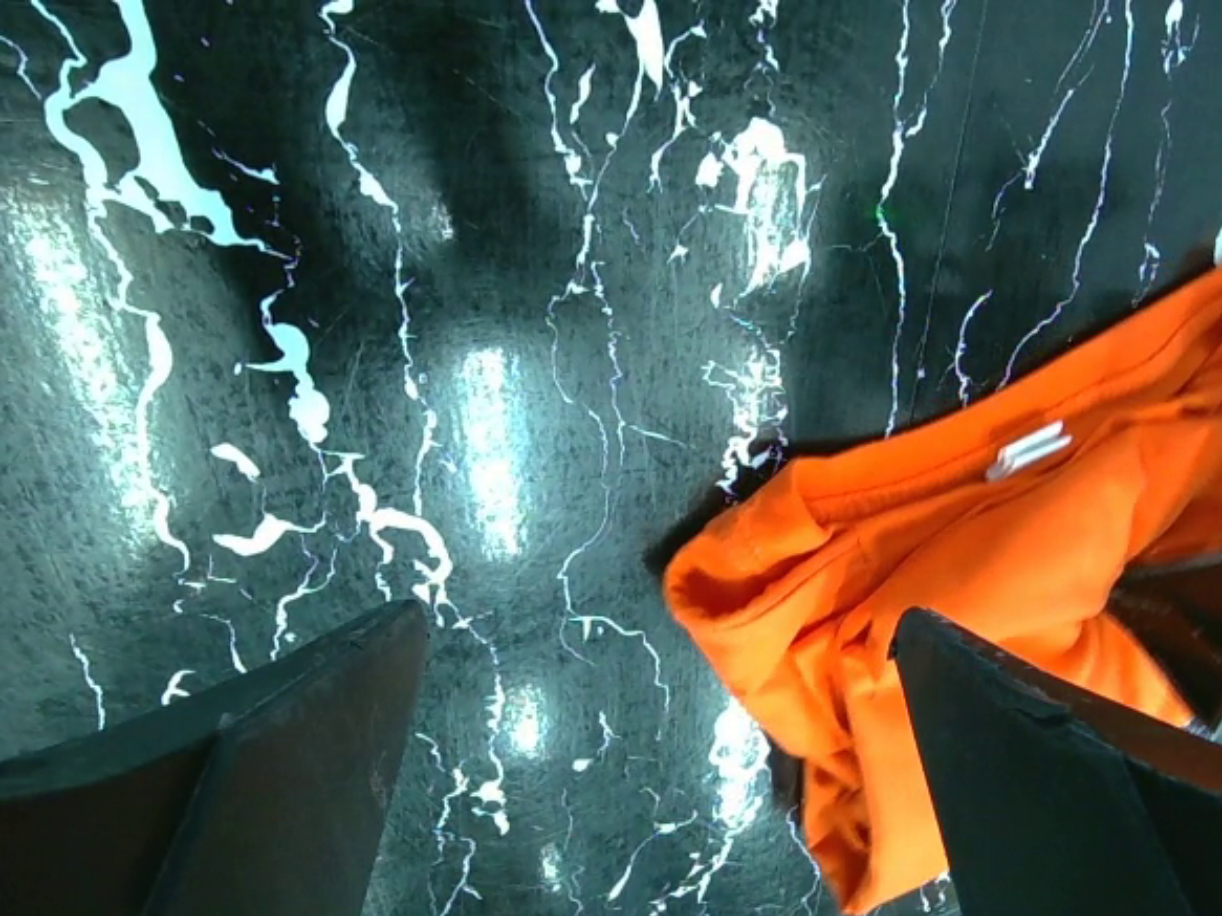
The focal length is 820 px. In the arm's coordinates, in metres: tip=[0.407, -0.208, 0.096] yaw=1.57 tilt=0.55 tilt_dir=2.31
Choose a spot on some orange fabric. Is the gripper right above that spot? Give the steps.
Orange fabric: at (1181, 399)
Spot straight below the gripper: (537, 445)
Offset right in the image ≈ 0.212 m
Offset up in the image ≈ -0.007 m (measured parallel to the ground, though from here the point appears above the landing spot)
Image right, in the arm's axes = (cos(yaw), sin(yaw)) = (cos(1.57), sin(1.57)) = (0.001, 1.000)
Image up, in the arm's axes = (-sin(yaw), cos(yaw)) = (-1.000, 0.001)
Move = offset right * image right + offset up * image up = 0.212 * (0.001, 1.000) + (-0.007) * (-1.000, 0.001) = (0.007, 0.212) m
Goal = tip + move = (0.407, -0.208) + (0.007, 0.212) = (0.414, 0.004) m
Length of the move = sqrt(0.007^2 + 0.212^2) = 0.212 m
Lined up (within 0.02 m)? 0.212 >= 0.02, so no
